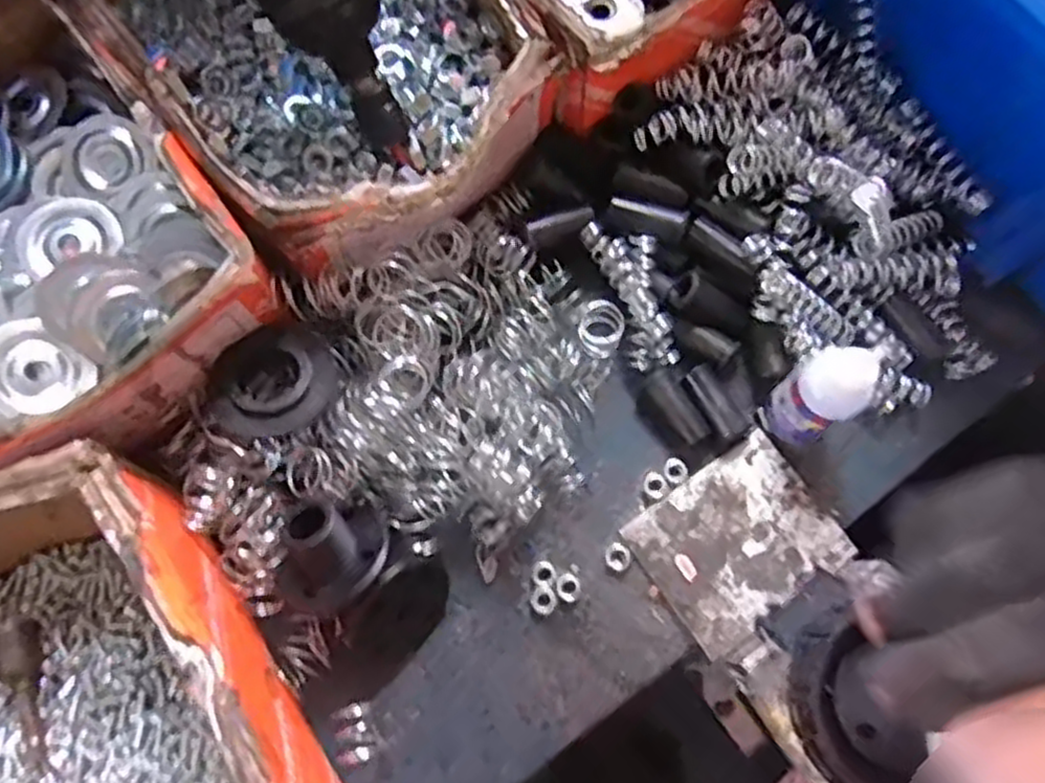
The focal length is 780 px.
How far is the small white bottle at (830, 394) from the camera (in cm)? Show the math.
Edges: (763, 424), (885, 356)
Real size: about 5.3 cm
Apparent size = sqrt((885 - 763)^2 + (424 - 356)^2) = 140 px
Depth = focal length * real size / apparent size = 780 * 5.3 / 140 = 29.5 cm
